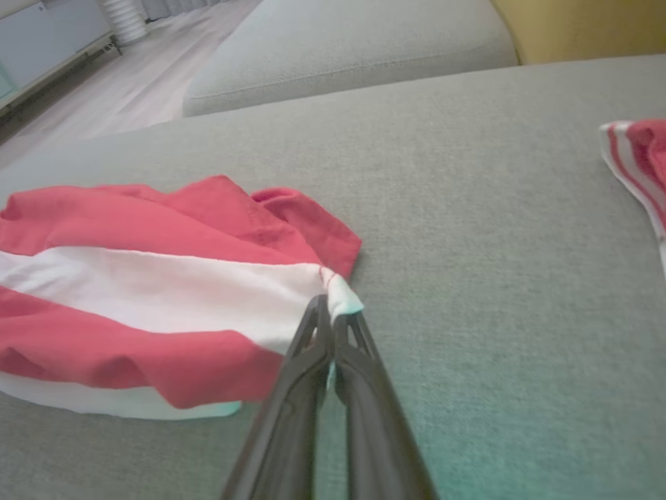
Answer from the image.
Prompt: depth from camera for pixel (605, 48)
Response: 408 millimetres.

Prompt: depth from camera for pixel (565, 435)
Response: 117 millimetres.

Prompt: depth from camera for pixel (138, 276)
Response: 154 millimetres.

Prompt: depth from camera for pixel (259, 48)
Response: 602 millimetres.

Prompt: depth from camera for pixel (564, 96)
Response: 264 millimetres.

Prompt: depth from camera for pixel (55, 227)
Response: 195 millimetres.

